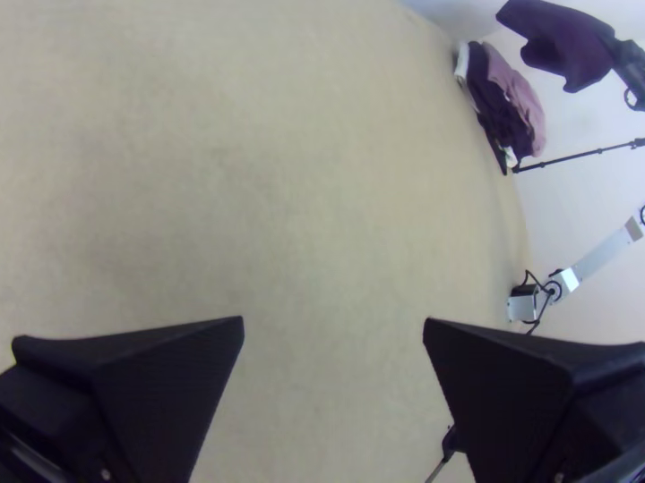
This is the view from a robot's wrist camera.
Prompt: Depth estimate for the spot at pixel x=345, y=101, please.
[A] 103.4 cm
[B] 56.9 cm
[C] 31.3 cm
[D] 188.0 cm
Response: C

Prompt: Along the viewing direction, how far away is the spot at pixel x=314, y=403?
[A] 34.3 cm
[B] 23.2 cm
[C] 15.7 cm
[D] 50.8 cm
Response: B

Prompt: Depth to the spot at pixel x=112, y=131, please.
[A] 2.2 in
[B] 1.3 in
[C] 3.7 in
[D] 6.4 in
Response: D

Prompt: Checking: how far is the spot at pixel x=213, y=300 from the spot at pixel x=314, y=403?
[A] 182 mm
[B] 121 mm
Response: B

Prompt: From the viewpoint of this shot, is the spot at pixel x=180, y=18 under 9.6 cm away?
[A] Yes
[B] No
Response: B

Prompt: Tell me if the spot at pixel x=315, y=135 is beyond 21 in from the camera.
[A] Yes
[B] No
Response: B

